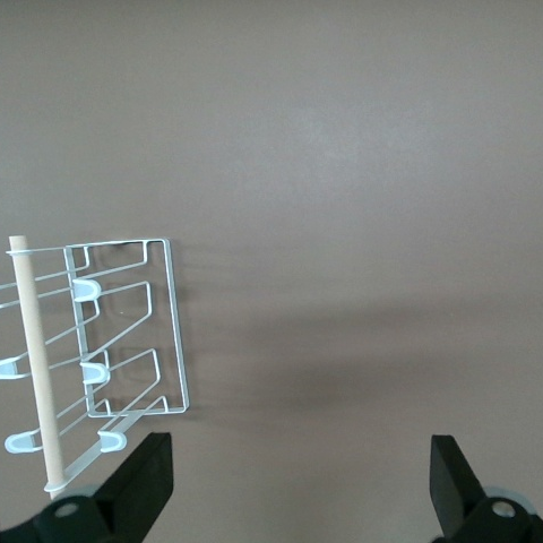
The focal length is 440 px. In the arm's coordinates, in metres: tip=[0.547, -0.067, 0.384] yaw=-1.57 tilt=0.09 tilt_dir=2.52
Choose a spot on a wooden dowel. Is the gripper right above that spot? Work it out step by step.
Wooden dowel: at (31, 361)
Spot straight below the gripper: (339, 276)
Offset right in the picture ≈ -0.273 m
Offset up in the picture ≈ -0.046 m
Picture right, in the arm's axes = (cos(yaw), sin(yaw)) = (cos(-1.57), sin(-1.57)) = (0.001, -1.000)
Picture up, in the arm's axes = (-sin(yaw), cos(yaw)) = (1.000, 0.001)
Move = offset right × picture right + offset up × picture up = -0.273 × (0.001, -1.000) + (-0.046) × (1.000, 0.001) = (-0.046, 0.273) m
New position = tip + move = (0.547, -0.067) + (-0.046, 0.273) = (0.501, 0.206) m
Length of the move = √((-0.046)² + 0.273²) = 0.277 m
Lined up (within 0.02 m)? 0.277 ≥ 0.02, so no
